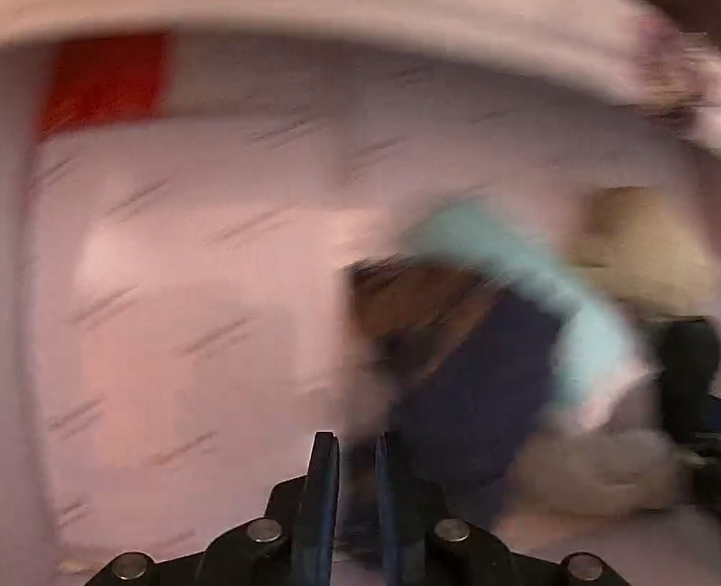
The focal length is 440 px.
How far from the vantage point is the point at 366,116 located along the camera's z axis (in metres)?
0.20

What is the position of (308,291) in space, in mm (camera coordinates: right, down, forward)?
(-23, -1, 190)

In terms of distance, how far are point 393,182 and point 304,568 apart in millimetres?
171

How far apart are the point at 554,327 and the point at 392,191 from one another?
0.10m

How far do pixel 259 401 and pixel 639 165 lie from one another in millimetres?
276

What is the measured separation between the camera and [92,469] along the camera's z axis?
0.17 m

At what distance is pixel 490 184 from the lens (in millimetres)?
213

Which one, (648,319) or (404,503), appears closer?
(404,503)

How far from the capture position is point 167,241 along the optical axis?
177 millimetres

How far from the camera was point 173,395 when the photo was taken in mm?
176

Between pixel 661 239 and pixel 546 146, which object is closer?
pixel 661 239

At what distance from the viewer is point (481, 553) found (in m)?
0.06

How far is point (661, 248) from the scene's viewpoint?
161 millimetres

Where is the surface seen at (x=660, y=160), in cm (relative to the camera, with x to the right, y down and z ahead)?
(21.7, -10.0, 25.3)

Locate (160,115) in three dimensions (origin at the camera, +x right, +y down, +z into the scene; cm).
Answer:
(-9.3, -8.5, 18.0)

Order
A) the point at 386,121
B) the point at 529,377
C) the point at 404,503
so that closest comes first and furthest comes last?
1. the point at 404,503
2. the point at 529,377
3. the point at 386,121

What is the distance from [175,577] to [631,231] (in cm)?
20.0

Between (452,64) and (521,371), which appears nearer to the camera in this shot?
(521,371)

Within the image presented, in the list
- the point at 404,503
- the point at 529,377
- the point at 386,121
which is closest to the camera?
the point at 404,503

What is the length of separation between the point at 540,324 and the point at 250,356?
0.12 m

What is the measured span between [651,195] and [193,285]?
214 millimetres

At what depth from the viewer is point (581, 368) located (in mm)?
152

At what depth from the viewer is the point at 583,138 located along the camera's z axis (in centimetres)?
23.3
